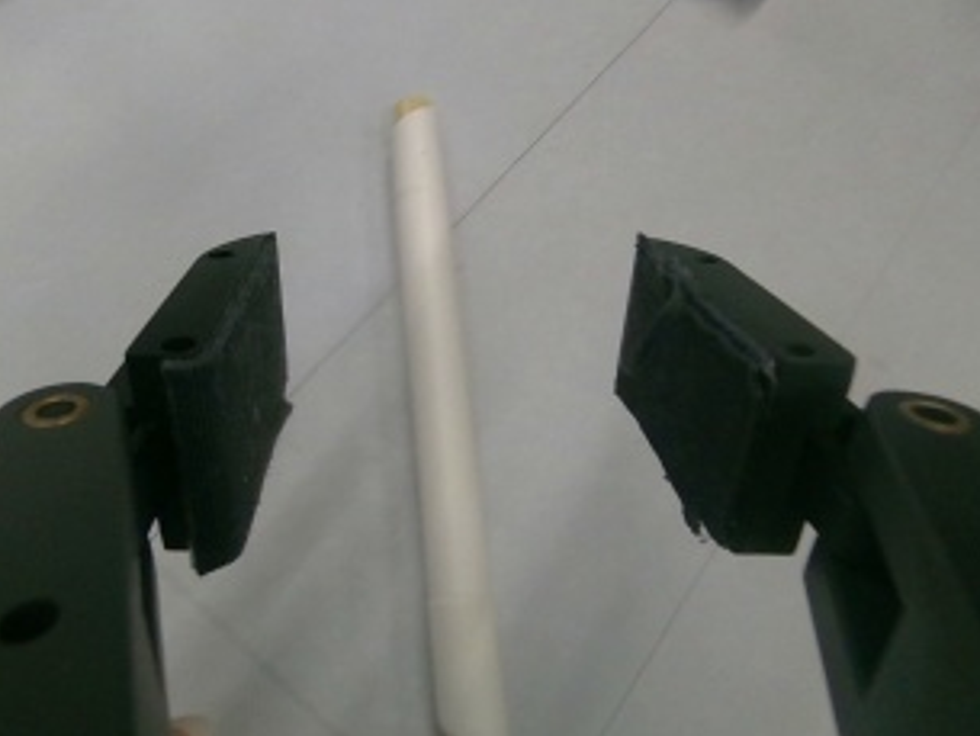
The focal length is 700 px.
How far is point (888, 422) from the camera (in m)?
0.072
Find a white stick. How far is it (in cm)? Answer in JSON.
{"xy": [438, 406], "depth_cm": 15.1}
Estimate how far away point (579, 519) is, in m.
0.148
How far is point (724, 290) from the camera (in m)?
0.091
